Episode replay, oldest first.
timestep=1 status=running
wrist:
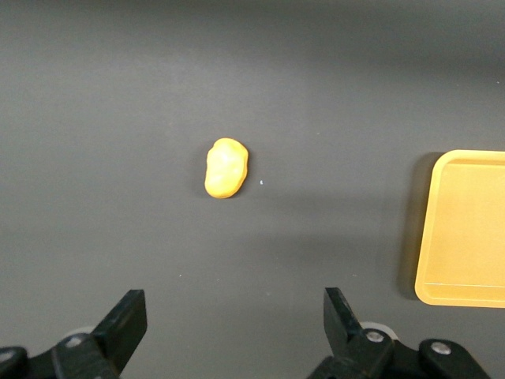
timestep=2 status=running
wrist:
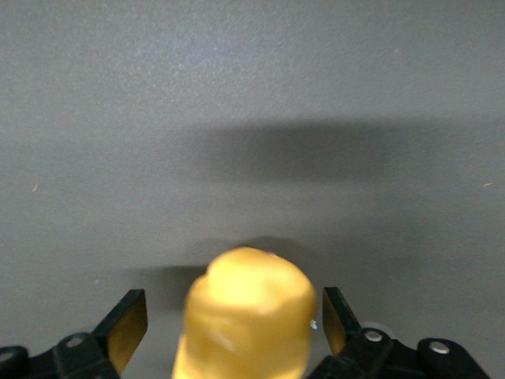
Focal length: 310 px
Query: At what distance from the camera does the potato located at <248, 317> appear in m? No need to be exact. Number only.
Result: 0.13
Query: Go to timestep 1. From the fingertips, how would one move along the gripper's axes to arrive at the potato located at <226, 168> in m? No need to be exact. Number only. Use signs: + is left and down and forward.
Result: 0.03, -0.07, 0.30
